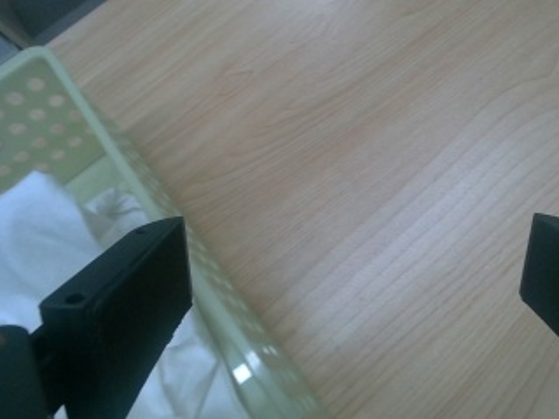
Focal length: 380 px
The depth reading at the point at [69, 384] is 0.065 meters.
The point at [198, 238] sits 0.248 meters from the camera.
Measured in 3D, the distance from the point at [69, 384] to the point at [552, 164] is 0.249 meters.
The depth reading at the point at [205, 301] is 0.154 meters.
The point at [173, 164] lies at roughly 0.286 meters from the camera.
